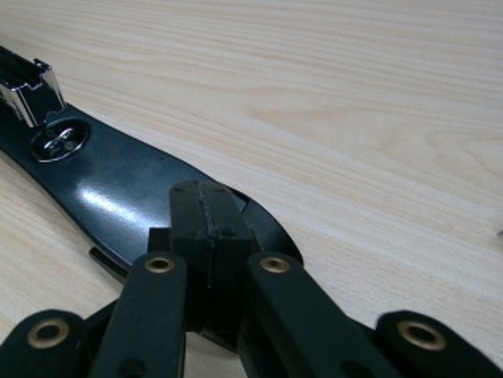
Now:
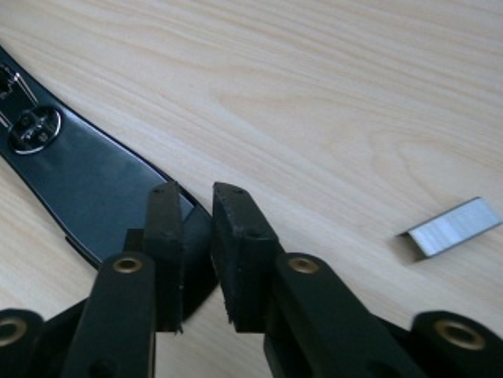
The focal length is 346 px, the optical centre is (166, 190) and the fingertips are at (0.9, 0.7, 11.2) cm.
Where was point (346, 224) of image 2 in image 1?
[429, 224]
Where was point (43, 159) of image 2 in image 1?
[68, 166]
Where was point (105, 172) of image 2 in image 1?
[138, 174]
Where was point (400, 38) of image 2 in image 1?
[429, 57]
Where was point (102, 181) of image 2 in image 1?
[135, 184]
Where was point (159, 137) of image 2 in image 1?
[194, 150]
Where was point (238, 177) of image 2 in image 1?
[287, 182]
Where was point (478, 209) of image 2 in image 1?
out of view
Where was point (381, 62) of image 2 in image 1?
[417, 76]
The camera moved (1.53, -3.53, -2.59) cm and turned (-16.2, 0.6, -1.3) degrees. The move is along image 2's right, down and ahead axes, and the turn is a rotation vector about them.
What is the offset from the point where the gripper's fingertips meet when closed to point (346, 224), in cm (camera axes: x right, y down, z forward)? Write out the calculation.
Match in image 1: (429, 224)
Lens distortion: small
Corrected for the turn = (429, 224) rotated by (16.2, -0.6, 1.3) degrees = (426, 131)
Parallax in y = 131 - 224 = -93 px
Pixels from centre = 131 - 190 = -59 px
Depth = (focal length × move down - pixels from centre × move ahead) / parallax = (346 × (-3.53) - (-59) × (-2.59)) / (-93) = (-1221.38 - 152.81) / (-93) = -1374.19 / (-93) = 14.8 cm
Right of the camera = (x - centre x) × depth / focal length = (346 - 166) × 14.8 / 346 = 7.7 cm
Down from the camera = (y - centre y) × depth / focal length = (224 - 190) × 14.8 / 346 = 1.5 cm
From the fingertips = (right, down, depth) - fingertips = (7.7, 1.5, 14.8) - (0.9, 0.7, 11.2) = (6.8, 0.8, 3.6) cm
Between the fingers? no
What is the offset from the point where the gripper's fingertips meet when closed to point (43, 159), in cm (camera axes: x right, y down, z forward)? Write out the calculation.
Match in image 1: (68, 166)
Lens distortion: small
Corrected for the turn = (68, 166) rotated by (16.2, -0.6, 1.3) degrees = (59, 60)
Parallax in y = 60 - 159 = -99 px
Pixels from centre = 60 - 190 = -130 px
Depth = (focal length × move down - pixels from centre × move ahead) / parallax = (346 × (-3.53) - (-130) × (-2.59)) / (-99) = (-1221.38 - 336.7) / (-99) = -1558.08 / (-99) = 15.7 cm
Right of the camera = (x - centre x) × depth / focal length = (43 - 166) × 15.7 / 346 = -5.6 cm
Down from the camera = (y - centre y) × depth / focal length = (159 - 190) × 15.7 / 346 = -1.4 cm
From the fingertips = (right, down, depth) - fingertips = (-5.6, -1.4, 15.7) - (0.9, 0.7, 11.2) = (-6.5, -2.1, 4.5) cm
Between the fingers? no
